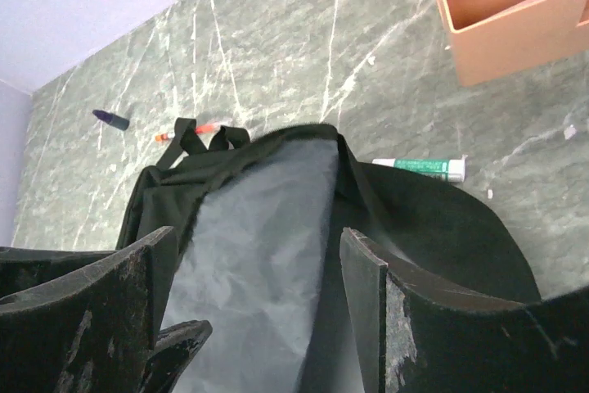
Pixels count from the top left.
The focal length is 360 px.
Taken left-right from the claw, the bag near (442, 237) is located 13 cm to the right.
Distance from the claw tips to the green tube near (420, 169) is estimated at 23 cm.
In camera coordinates, the bag near (442, 237) has a depth of 26 cm.
